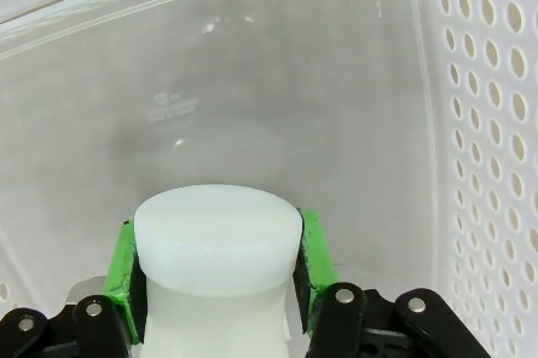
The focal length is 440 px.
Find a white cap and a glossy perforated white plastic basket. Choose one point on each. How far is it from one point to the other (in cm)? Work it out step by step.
White cap: pixel (209, 241), depth ≈ 13.0 cm
Glossy perforated white plastic basket: pixel (363, 42), depth ≈ 14.2 cm
Gap in the image plane ≈ 8.3 cm
Depth gap = 14.2 − 13.0 = 1.2 cm
Distance = √(gap in the image plane² + depth gap²) = √(8.3² + 1.2²) = 8.4 cm
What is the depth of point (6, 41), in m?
0.144
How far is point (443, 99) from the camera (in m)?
0.147
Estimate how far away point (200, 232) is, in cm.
13.3
